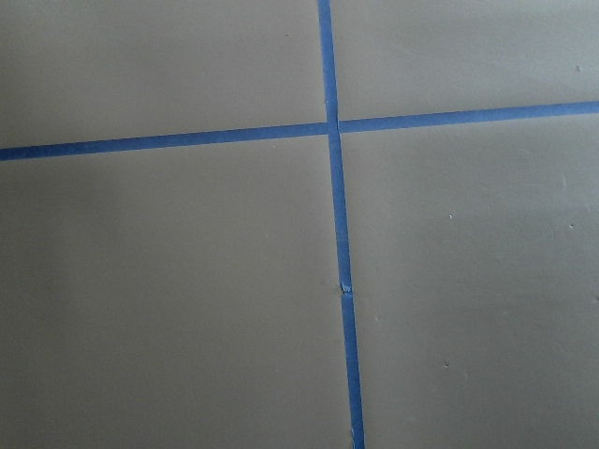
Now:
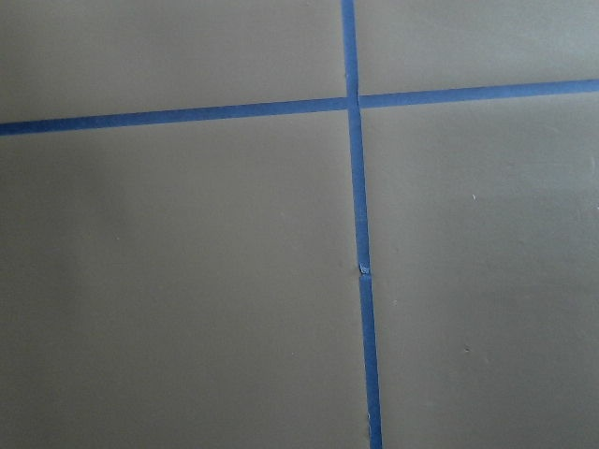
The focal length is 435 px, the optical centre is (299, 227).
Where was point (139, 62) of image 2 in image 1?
[128, 90]
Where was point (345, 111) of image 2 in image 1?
[326, 136]
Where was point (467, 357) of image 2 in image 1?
[447, 373]
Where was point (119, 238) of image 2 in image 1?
[108, 260]
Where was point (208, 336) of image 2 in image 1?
[194, 354]
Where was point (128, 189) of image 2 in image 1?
[117, 212]
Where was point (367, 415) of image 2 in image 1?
[350, 431]
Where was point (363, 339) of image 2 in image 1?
[346, 355]
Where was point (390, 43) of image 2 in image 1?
[368, 71]
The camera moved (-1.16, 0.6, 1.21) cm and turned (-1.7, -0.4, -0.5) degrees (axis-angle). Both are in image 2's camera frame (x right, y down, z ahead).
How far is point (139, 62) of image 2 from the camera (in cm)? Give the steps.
Match in image 1: (128, 90)
Lens distortion: small
Without the rotation = (128, 90) rotated by (1.7, 0.4, 0.5) degrees = (131, 75)
Disparity in y = 75 - 62 = 13 px
Pixels from centre = 75 - 227 = -152 px
Depth = (focal length * move down - pixels from centre * move ahead) / disparity = (435 * 0.6 - (-152) * 1.21) / 13 = (261 - (-183.92)) / 13 = 444.92 / 13 = 34.2 cm
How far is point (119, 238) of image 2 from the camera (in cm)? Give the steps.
Match in image 1: (108, 260)
Lens distortion: small
Without the rotation = (108, 260) rotated by (1.7, 0.4, 0.5) degrees = (112, 245)
Disparity in x = 112 - 119 = -7 px, too small to triangulate
Depth by eye ≈ 35.0 cm
